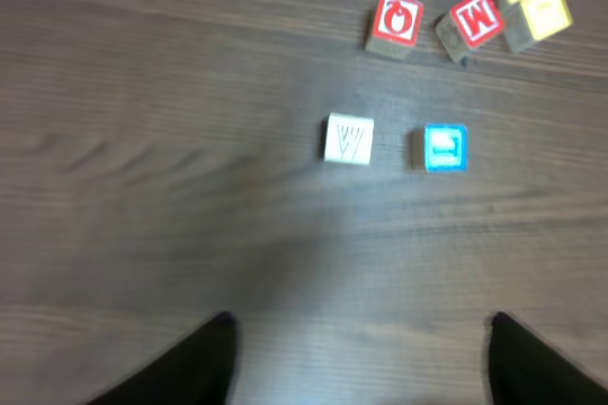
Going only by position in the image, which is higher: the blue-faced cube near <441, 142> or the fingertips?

In the image, the blue-faced cube near <441, 142> appears higher than the fingertips.

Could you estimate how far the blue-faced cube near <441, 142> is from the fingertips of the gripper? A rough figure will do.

0.18 metres, roughly.

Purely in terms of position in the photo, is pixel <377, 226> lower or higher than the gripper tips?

Pixel <377, 226> is higher in the photo.

